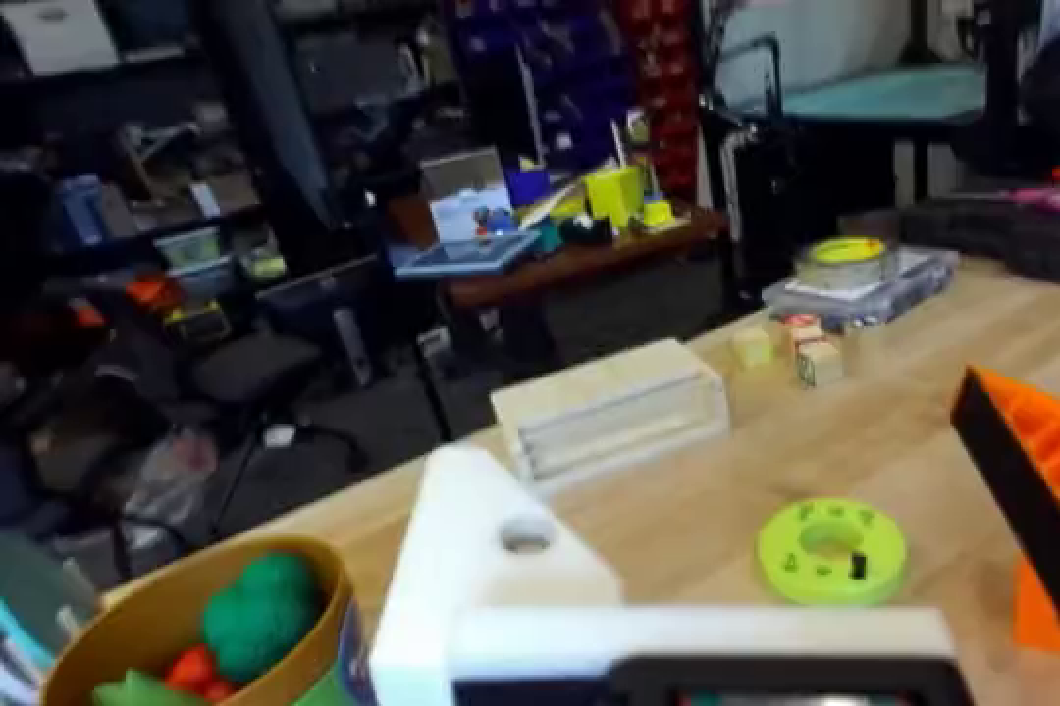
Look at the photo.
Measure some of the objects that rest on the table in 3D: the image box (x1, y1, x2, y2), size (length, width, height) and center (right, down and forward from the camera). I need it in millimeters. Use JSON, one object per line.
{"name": "lime green ring", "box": [758, 498, 907, 606], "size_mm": [83, 81, 25], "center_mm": [184, 125, 418]}

